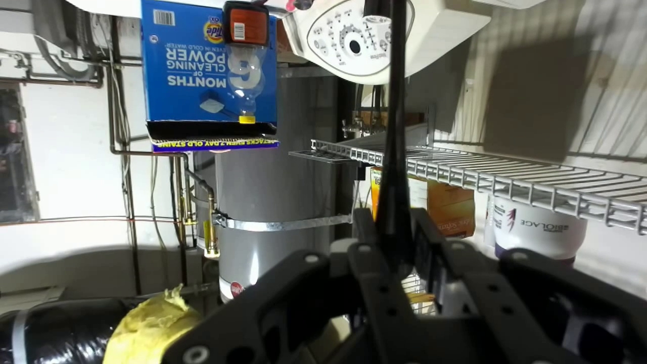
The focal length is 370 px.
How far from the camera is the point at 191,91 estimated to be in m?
0.78

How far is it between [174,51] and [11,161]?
57.89 inches

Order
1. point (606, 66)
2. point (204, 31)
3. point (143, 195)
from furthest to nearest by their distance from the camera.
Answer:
1. point (143, 195)
2. point (204, 31)
3. point (606, 66)

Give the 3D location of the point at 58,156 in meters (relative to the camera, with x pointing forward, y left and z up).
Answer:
(1.741, 1.258, 0.134)

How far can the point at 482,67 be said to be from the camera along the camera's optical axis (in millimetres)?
820

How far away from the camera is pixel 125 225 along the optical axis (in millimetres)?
1856

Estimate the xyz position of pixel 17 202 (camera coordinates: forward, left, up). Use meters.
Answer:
(1.717, 1.427, -0.083)

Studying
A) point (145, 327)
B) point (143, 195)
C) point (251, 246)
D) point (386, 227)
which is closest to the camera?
point (386, 227)

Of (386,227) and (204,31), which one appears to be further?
(204,31)

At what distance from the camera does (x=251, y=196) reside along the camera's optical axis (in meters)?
1.20

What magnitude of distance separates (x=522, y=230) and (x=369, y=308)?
0.40 metres

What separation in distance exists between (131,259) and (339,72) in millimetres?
1637

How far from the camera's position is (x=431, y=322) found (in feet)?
0.30

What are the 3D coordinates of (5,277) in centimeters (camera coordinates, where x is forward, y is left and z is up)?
(173.5, 149.9, -43.2)

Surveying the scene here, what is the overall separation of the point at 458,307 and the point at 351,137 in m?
1.08

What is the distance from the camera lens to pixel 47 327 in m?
1.33

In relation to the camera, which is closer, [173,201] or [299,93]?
[299,93]

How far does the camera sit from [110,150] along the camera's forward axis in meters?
1.78

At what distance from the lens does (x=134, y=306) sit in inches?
58.52

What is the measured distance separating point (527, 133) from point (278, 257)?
80.3cm

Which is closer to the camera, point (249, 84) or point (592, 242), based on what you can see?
point (592, 242)

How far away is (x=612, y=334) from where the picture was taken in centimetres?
9.6

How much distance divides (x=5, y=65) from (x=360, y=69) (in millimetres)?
1745
